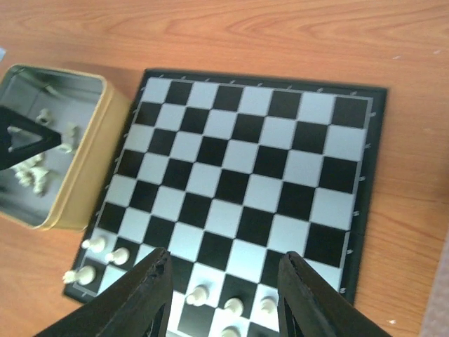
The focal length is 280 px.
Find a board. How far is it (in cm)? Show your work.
Location: (237, 171)
Endpoints: (104, 184), (365, 225)
Size in the image = √((365 - 104)² + (225 - 184)²) = 264 px
Physical size ≈ 27.6 cm
Distance from the camera = focal length × physical size / size in the image = 280 × 27.6 / 264 = 29.3 cm
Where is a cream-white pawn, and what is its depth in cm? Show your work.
Location: (197, 298)
Endpoints: (191, 304), (206, 289)
Size in the image = √((206 - 191)² + (304 - 289)²) = 21 px
Physical size ≈ 1.9 cm
Distance from the camera = focal length × physical size / size in the image = 280 × 1.9 / 21 = 25.3 cm
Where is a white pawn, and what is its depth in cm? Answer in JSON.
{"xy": [85, 275], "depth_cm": 28.3}
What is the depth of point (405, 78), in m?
0.273
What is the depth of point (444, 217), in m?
0.232
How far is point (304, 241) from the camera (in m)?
0.243
